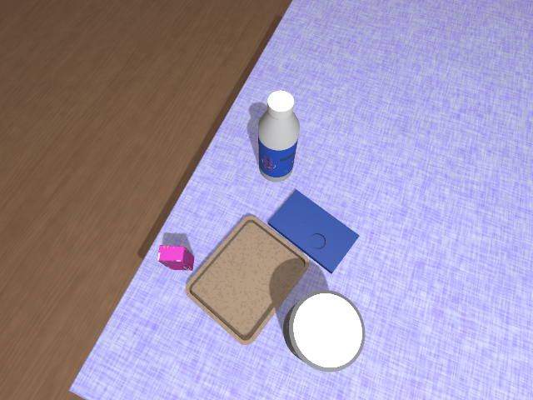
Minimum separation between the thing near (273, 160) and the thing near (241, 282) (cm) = 7
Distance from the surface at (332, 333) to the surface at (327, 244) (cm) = 15
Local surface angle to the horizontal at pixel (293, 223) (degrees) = 0
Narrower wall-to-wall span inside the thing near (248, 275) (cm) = 10
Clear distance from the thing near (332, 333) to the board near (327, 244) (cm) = 4
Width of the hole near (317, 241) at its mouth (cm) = 2
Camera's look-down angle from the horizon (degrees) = 67
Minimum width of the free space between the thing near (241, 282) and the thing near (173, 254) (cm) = 1
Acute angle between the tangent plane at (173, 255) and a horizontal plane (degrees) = 0
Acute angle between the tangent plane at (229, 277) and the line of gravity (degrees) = 90
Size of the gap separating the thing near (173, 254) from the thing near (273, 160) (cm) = 16
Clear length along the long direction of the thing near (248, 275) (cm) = 13
